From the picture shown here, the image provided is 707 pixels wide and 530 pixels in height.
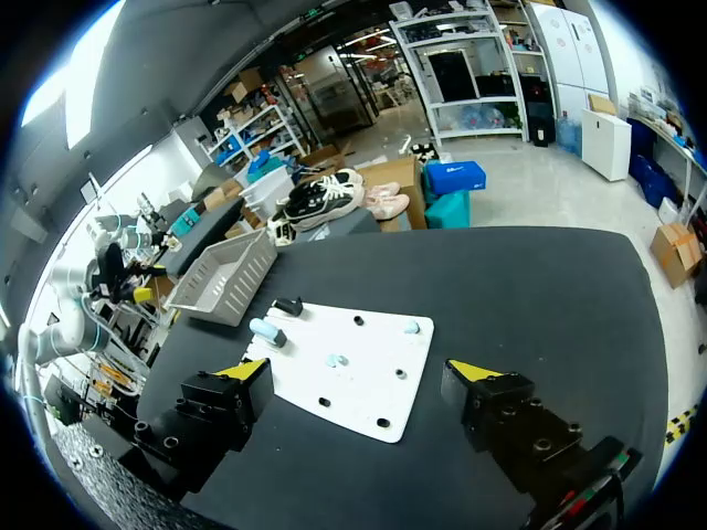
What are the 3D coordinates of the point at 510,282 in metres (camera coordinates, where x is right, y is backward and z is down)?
(0.209, -0.271, 0.007)

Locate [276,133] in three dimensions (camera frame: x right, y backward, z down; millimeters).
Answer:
(-1313, -3063, -2322)

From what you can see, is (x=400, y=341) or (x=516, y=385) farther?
(x=400, y=341)

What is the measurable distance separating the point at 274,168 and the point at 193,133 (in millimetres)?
3354

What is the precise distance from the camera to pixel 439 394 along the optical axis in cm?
22.2

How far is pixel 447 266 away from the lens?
334mm

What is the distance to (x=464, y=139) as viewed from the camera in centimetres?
240.2

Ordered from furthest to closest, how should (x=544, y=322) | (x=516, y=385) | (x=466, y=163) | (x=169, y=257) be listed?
1. (x=169, y=257)
2. (x=466, y=163)
3. (x=544, y=322)
4. (x=516, y=385)

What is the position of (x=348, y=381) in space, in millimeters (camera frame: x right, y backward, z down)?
(-12, -268, 129)

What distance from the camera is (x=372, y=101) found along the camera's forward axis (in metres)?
4.293

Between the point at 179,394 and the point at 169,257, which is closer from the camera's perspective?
the point at 179,394

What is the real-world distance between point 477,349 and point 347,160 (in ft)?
11.599

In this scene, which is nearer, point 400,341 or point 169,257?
point 400,341

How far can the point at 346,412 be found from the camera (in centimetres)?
24.2

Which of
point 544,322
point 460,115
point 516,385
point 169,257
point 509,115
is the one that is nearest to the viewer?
point 516,385

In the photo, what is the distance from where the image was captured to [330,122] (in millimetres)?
4362

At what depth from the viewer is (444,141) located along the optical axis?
8.336 feet

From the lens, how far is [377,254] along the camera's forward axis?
417 millimetres

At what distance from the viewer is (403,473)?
176mm

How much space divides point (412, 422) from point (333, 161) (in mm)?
2772

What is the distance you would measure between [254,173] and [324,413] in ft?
8.836

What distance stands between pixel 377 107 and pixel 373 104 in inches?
16.43

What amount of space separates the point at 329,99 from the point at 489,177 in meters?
4.209
